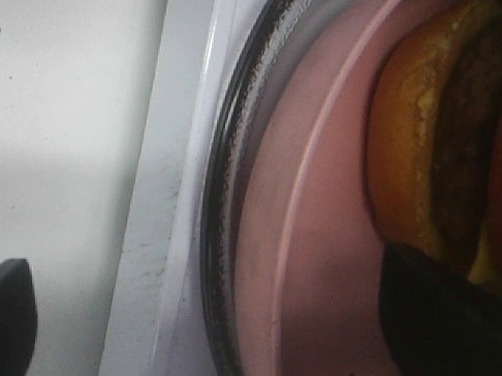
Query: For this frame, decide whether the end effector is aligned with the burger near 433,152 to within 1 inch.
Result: no
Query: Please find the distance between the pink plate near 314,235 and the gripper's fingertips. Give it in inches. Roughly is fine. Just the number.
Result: 3
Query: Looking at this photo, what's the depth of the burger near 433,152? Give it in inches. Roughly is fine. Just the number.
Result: 7
